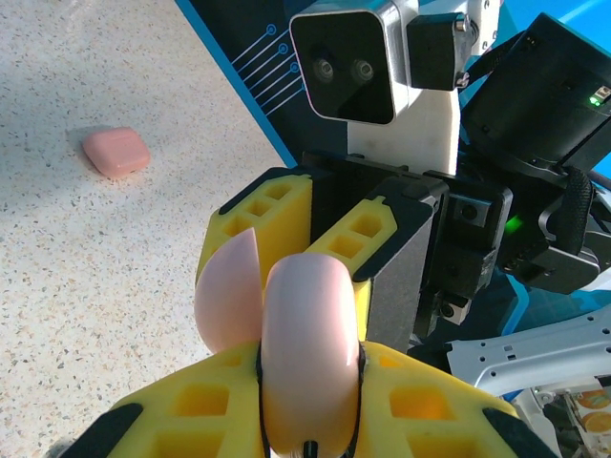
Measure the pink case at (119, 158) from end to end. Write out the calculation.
Real size ~ 4.3 cm
Endpoints: (107, 130), (127, 174)
Size in pixels = sqrt((127 - 107)**2 + (174 - 130)**2) = 48 px
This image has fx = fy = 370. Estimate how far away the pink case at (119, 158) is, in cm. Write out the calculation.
Distance = focal length * real size / size in pixels = 370 * 4.3 / 48 = 33.1 cm
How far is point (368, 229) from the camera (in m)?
0.127
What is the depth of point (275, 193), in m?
0.152
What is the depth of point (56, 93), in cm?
33.6
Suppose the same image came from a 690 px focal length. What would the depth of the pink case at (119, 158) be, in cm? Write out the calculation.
Distance = focal length * real size / size in pixels = 690 * 4.3 / 48 = 61.8 cm
